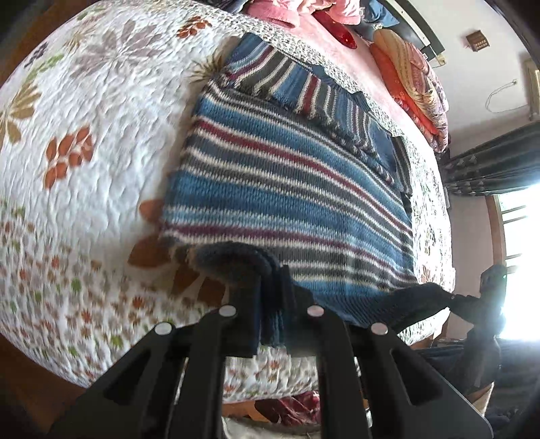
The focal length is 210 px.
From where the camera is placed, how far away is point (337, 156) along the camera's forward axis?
0.308m

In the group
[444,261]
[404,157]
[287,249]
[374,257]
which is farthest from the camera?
[444,261]

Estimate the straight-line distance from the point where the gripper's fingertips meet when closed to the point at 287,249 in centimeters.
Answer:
9.7

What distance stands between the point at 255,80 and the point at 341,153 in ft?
0.592

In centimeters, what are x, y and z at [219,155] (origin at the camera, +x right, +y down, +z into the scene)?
(-5.4, -7.0, 20.8)

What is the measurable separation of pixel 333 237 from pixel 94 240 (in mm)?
278

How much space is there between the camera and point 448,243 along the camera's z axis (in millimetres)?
675

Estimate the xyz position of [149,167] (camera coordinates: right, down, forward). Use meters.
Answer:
(-0.120, -0.054, 0.175)

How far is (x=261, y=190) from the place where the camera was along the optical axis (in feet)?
0.739

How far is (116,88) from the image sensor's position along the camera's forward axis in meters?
0.159

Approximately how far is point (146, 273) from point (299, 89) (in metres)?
0.338

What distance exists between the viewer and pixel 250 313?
7.6cm

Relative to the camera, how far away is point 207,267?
5.08 inches

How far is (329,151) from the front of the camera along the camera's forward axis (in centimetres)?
30.0

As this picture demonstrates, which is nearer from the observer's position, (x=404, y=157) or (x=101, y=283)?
(x=101, y=283)

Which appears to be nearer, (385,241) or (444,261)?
(385,241)

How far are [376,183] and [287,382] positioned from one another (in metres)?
0.371

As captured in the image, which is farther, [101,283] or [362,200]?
[362,200]

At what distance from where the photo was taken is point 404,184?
16.22 inches

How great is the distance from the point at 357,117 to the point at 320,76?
0.121m

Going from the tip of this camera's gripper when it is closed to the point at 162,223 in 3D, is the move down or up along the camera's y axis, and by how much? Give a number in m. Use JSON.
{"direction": "up", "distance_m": 0.034}

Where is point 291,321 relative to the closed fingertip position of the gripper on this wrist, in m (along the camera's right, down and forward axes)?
(0.008, 0.004, -0.056)

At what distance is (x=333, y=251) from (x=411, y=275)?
10.32 inches

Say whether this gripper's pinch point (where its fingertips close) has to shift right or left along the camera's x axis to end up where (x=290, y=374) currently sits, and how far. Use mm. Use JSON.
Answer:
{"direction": "right", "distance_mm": 24}

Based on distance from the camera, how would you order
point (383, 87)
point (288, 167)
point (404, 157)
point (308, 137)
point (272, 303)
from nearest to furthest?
point (272, 303)
point (288, 167)
point (308, 137)
point (404, 157)
point (383, 87)

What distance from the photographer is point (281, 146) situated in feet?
0.828

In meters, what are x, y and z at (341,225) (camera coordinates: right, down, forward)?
(0.099, 0.004, 0.279)
